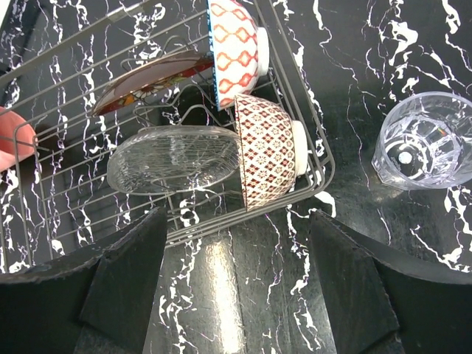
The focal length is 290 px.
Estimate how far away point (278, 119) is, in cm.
24.5
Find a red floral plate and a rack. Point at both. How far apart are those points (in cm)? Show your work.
Red floral plate: at (155, 77), depth ≈ 27.7 cm
Rack: at (221, 221), depth ≈ 36.7 cm
Offset in the image plane ≈ 16.2 cm
Depth offset = 36.7 - 27.7 = 9.0 cm
Straight-line distance = √(offset in the image plane² + depth offset²) = √(16.2² + 9.0²) = 18.5 cm
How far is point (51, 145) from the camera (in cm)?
45.5
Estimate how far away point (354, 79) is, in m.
0.353
